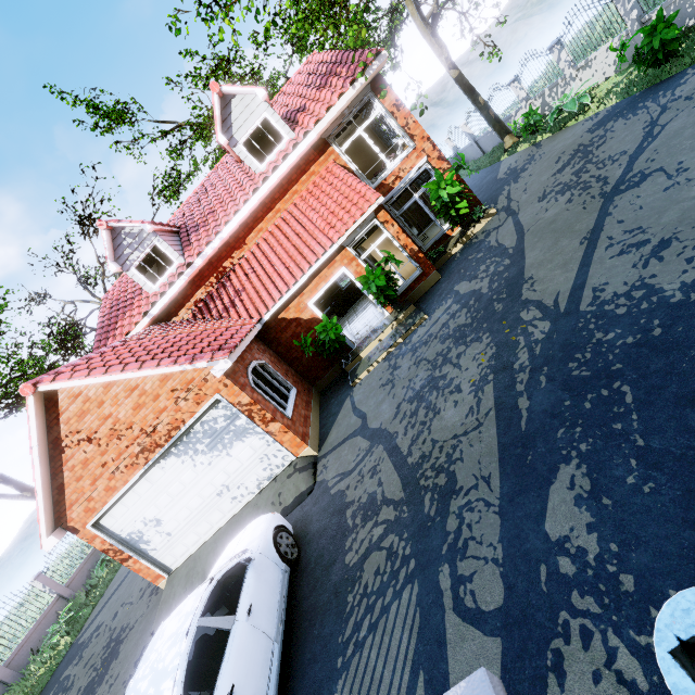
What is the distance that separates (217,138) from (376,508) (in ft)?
40.5

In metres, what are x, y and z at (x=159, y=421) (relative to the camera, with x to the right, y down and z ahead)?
(-4.50, 1.78, 8.30)

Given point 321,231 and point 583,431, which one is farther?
point 321,231

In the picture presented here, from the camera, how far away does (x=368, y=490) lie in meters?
6.14

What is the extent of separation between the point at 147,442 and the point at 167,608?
422 centimetres

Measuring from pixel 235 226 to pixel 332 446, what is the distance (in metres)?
8.52

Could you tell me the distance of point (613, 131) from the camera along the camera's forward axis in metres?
9.68

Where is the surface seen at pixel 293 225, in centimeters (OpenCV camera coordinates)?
(-189, -430, 1223)

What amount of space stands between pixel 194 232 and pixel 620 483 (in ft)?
47.8

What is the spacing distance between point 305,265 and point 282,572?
8320 mm

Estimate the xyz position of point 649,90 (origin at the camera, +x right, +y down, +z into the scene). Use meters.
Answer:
(8.56, -7.27, 9.84)

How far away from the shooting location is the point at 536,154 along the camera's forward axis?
45.7 feet

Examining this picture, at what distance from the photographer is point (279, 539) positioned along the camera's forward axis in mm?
6148

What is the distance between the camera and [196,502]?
910 centimetres

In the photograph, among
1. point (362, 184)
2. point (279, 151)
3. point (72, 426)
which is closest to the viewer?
point (72, 426)

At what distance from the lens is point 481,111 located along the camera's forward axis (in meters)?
18.3

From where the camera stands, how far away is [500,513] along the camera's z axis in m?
3.96

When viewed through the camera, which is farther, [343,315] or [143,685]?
[343,315]

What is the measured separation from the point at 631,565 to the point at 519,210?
10.4 meters

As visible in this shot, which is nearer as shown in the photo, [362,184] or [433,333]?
[433,333]

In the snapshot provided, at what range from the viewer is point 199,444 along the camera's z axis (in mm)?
8656

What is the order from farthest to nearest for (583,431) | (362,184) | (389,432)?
(362,184), (389,432), (583,431)

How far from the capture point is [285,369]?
1155cm
